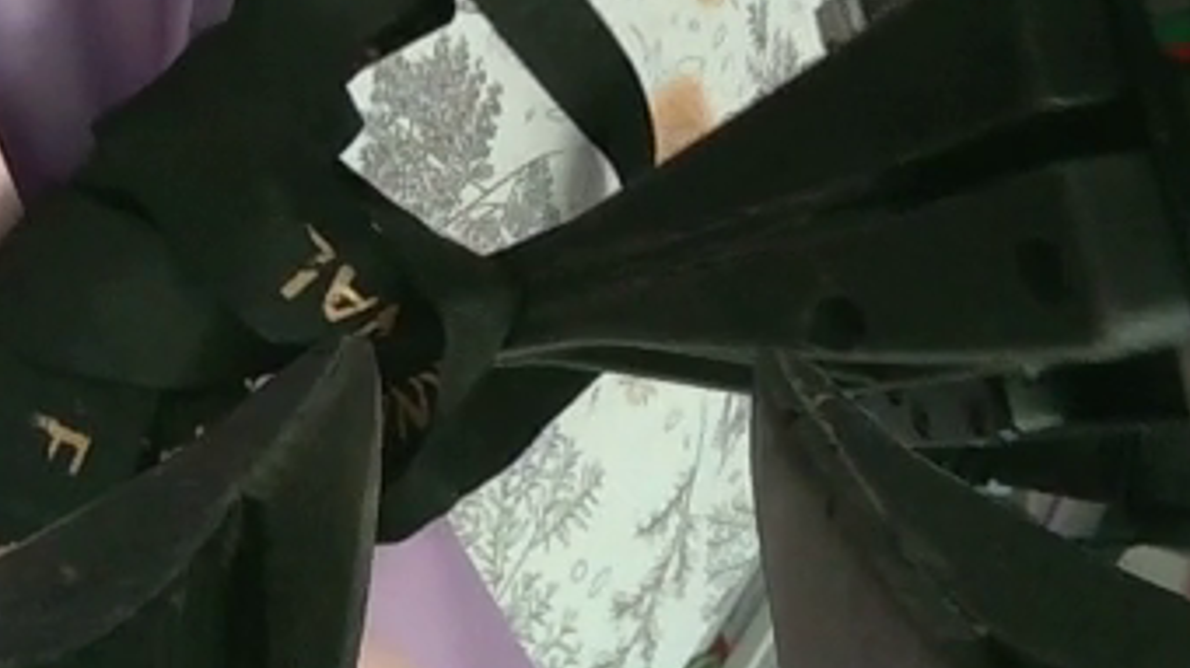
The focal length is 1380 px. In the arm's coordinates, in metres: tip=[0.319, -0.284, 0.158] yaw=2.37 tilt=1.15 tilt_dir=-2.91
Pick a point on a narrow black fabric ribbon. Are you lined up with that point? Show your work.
Narrow black fabric ribbon: pixel (208, 246)
Where the gripper would land if it went straight down: (147, 328)
Gap right in the picture: about 0.004 m
Gap up in the picture: about 0.011 m
Picture right, in the arm's axes = (cos(yaw), sin(yaw)) = (cos(2.37), sin(2.37)) = (-0.717, 0.697)
Picture up, in the arm's axes = (-sin(yaw), cos(yaw)) = (-0.697, -0.717)
Move = gap right * picture right + gap up * picture up = 0.004 * (-0.717, 0.697) + 0.011 * (-0.697, -0.717) = (-0.011, -0.005) m
Target = tip + move = (0.319, -0.284) + (-0.011, -0.005) = (0.308, -0.289) m
Length of the move = sqrt((-0.011)^2 + (-0.005)^2) = 0.012 m
Lined up (within 0.02 m)? 0.012 < 0.02, so yes
